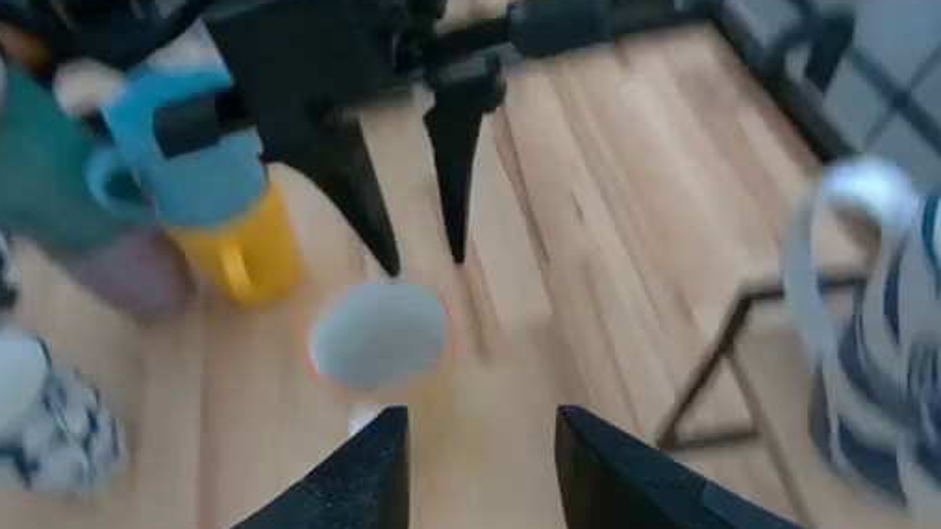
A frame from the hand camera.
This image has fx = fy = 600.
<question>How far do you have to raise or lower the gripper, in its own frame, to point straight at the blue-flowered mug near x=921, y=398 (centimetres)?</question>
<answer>down: 2.2</answer>
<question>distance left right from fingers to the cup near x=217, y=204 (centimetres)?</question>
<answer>left: 15.3</answer>
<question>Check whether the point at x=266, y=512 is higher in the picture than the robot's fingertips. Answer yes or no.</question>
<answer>No</answer>
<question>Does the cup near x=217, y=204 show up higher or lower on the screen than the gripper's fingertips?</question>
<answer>Higher</answer>
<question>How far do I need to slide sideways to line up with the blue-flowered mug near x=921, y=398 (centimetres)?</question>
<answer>right: 12.8</answer>
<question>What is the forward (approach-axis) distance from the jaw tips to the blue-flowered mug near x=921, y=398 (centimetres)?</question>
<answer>5.3</answer>
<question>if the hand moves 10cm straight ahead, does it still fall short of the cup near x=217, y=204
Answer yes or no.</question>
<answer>Yes</answer>
